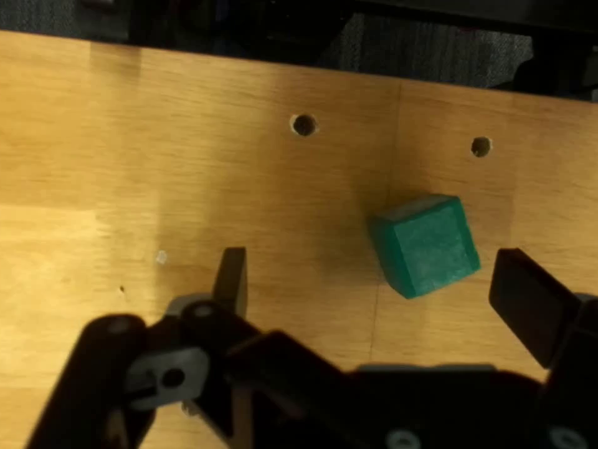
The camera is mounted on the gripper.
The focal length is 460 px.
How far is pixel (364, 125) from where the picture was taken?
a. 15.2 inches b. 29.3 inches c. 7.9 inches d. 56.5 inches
c. 7.9 inches
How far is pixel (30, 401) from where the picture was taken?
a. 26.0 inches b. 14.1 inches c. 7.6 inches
c. 7.6 inches
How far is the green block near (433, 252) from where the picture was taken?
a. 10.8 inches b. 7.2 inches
b. 7.2 inches
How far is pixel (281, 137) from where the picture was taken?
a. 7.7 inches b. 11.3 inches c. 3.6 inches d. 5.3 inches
a. 7.7 inches
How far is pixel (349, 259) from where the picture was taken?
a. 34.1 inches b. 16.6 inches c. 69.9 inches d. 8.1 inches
d. 8.1 inches
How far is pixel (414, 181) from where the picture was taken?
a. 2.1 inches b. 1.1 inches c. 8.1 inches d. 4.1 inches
c. 8.1 inches
